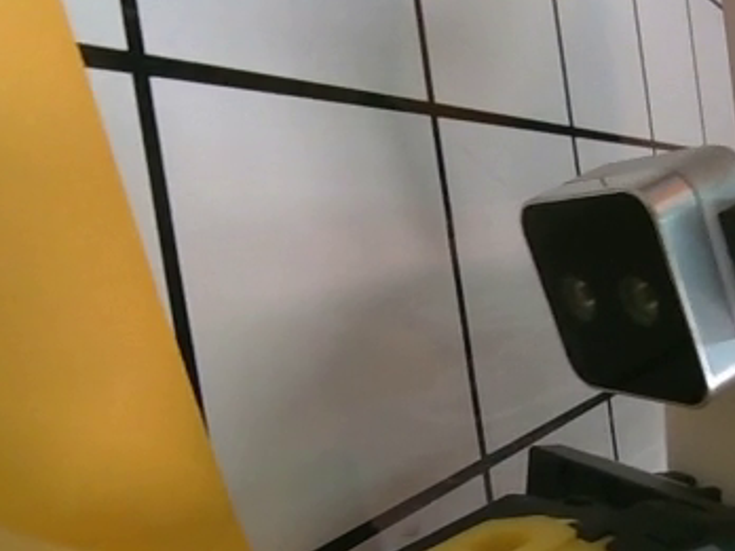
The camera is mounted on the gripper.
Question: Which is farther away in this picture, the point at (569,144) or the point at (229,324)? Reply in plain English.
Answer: The point at (569,144) is further away.

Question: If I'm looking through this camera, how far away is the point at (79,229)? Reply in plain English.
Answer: Estimated at 13.7 centimeters.

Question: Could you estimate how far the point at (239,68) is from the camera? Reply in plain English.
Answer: 17.5 centimeters or so.

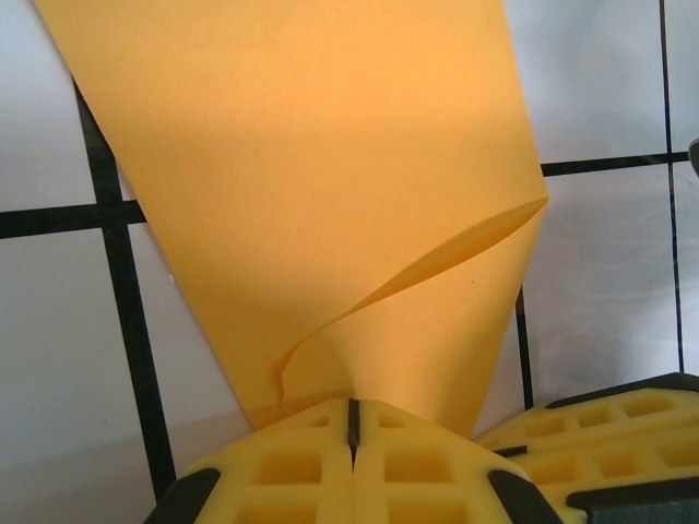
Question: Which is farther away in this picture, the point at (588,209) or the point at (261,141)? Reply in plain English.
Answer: The point at (588,209) is further away.

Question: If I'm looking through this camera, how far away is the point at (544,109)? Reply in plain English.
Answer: Estimated at 13.0 centimeters.

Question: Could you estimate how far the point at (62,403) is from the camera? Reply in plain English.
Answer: 6.9 centimeters or so.

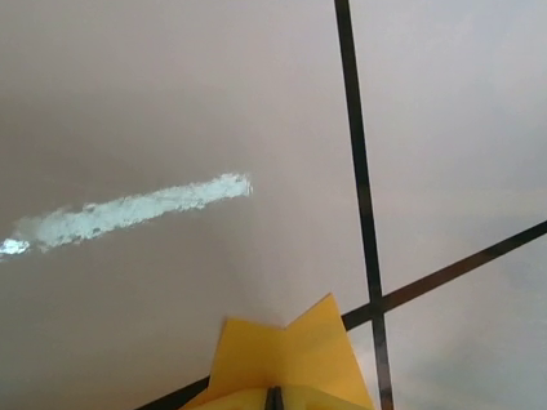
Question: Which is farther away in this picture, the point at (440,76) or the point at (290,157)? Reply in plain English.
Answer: The point at (440,76) is further away.

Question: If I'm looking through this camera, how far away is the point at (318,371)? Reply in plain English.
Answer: Estimated at 10.1 centimeters.

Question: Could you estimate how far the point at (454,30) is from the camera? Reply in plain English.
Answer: 12.1 centimeters or so.

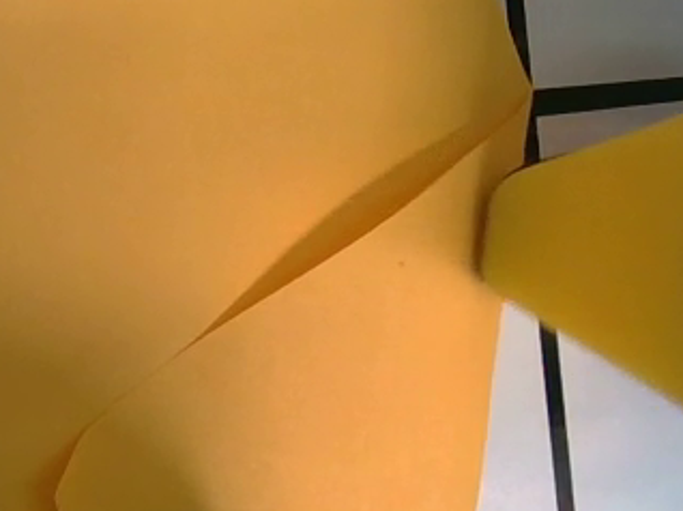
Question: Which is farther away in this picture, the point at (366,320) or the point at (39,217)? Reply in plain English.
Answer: The point at (366,320) is further away.

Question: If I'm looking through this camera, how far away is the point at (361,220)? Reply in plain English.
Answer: Estimated at 10.9 centimeters.

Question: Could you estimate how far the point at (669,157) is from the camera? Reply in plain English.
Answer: 9.4 centimeters or so.

